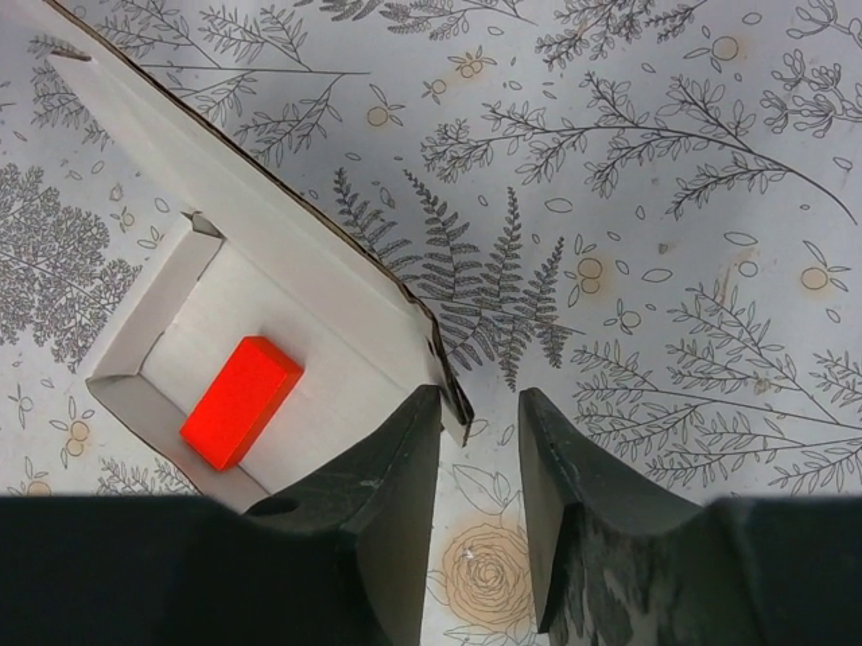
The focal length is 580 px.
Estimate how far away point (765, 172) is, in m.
0.209
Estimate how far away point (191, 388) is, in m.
0.249
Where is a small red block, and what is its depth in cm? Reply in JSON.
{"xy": [259, 376], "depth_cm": 22.9}
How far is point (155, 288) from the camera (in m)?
0.234
